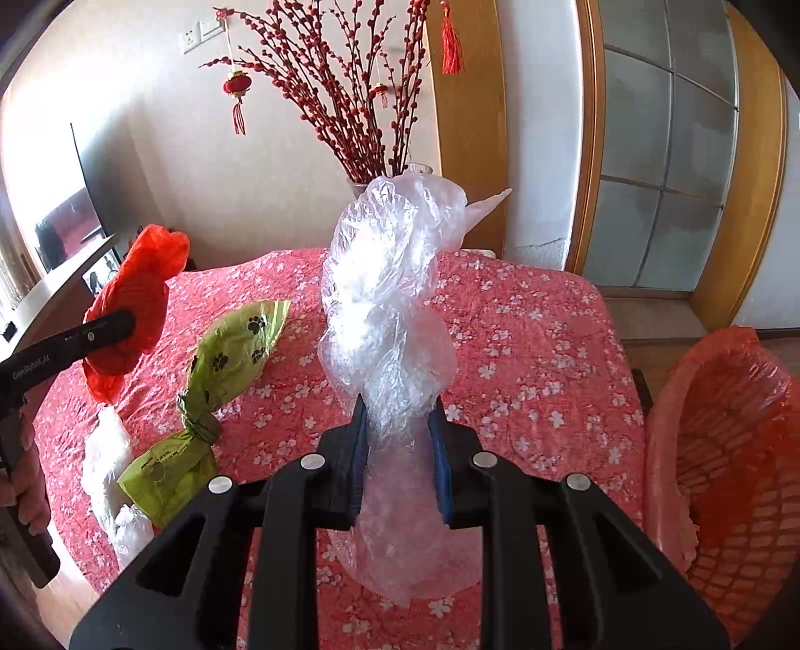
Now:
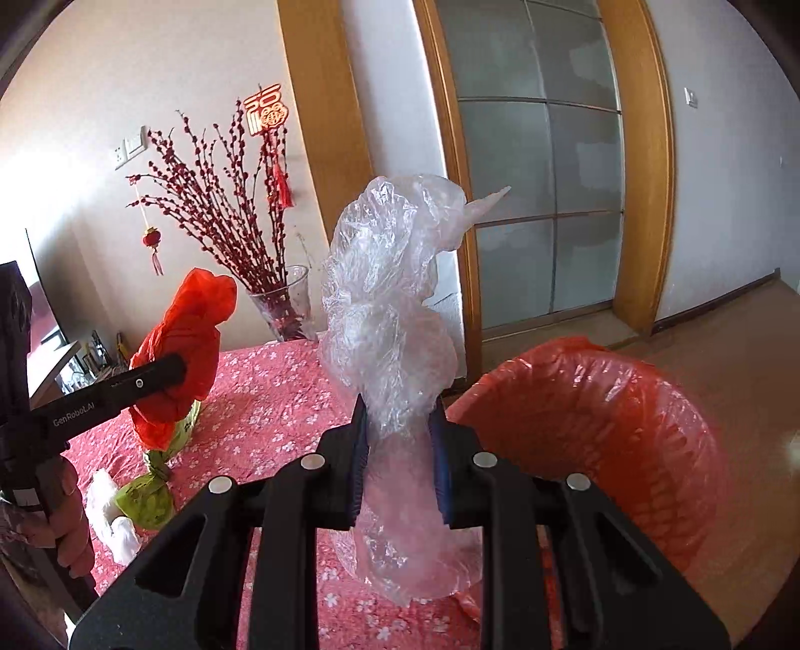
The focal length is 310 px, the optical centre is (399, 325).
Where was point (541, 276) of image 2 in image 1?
[635, 246]
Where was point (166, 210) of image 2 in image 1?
[259, 67]
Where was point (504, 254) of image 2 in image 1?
[607, 213]
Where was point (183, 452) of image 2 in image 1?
[245, 397]
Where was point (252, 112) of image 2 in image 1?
out of view
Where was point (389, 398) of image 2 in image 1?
moved
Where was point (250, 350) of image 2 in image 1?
hidden
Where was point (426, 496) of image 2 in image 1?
moved
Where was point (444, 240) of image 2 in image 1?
moved
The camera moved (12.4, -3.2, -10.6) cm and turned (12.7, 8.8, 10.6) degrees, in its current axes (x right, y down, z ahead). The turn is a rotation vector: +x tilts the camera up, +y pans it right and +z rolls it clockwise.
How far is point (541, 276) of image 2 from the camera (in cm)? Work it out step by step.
Match in image 1: (635, 246)
Lens distortion: too large to triangulate
Estimated depth ~ 131.8 cm
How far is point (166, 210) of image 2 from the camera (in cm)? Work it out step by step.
Match in image 1: (259, 67)
Lens distortion: too large to triangulate
Estimated depth ~ 40.8 cm
